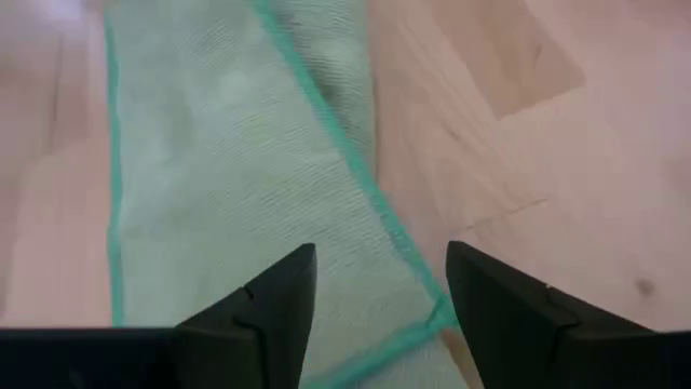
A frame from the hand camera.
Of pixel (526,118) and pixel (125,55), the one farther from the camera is pixel (125,55).
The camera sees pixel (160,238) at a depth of 18.7 cm.
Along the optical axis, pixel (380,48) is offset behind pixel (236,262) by 3.4 cm.
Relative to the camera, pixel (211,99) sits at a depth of 21.8 cm.
